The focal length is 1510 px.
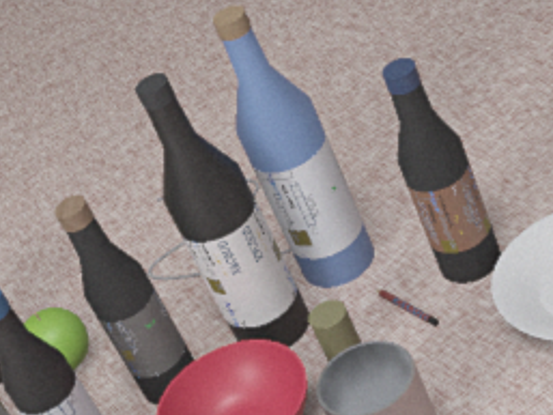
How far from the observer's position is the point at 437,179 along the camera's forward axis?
1.33 meters

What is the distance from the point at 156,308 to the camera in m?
1.38

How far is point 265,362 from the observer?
1382mm

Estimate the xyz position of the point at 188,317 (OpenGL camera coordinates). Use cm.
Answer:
(-8.9, -11.1, -151.9)

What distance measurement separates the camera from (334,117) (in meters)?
1.70

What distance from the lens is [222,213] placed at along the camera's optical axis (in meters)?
1.33

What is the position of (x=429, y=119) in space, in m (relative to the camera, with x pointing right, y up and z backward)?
(0.133, 0.076, -1.317)

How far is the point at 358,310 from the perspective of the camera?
143.6cm

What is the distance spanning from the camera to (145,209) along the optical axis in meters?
1.69

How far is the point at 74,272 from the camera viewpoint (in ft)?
5.41

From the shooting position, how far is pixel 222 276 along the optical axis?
4.500 ft
